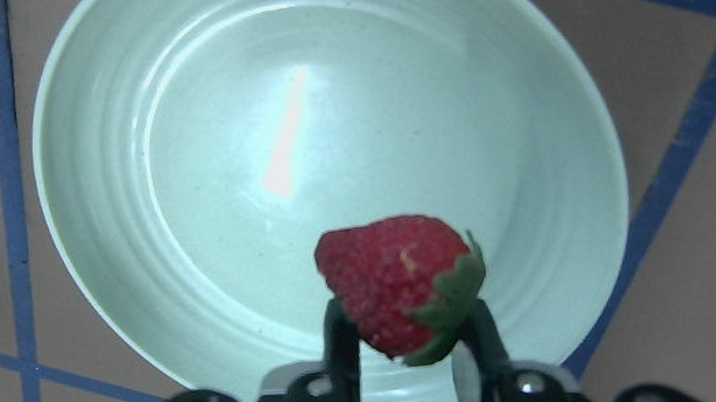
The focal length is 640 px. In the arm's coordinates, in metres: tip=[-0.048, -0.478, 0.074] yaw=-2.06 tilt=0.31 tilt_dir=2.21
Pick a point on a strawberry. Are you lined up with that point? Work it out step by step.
Strawberry: pixel (404, 277)
Where the gripper would land: (427, 193)
Error right in the picture ≈ 0.001 m
Error up in the picture ≈ 0.026 m, after correcting for the viewing angle (in raw pixels, the point is below the landing spot)
Picture right, in the arm's axes = (cos(yaw), sin(yaw)) = (cos(-2.06), sin(-2.06)) = (-0.470, -0.883)
Picture up, in the arm's axes = (-sin(yaw), cos(yaw)) = (0.883, -0.470)
Move = error right · picture right + error up · picture up = 0.001 · (-0.470, -0.883) + 0.026 · (0.883, -0.470) = (0.022, -0.013) m
Target = tip + move = (-0.048, -0.478) + (0.022, -0.013) = (-0.026, -0.491) m
Length of the move = √(0.022² + (-0.013)²) = 0.026 m
Lined up (within 0.02 m)? 0.026 ≥ 0.02, so no
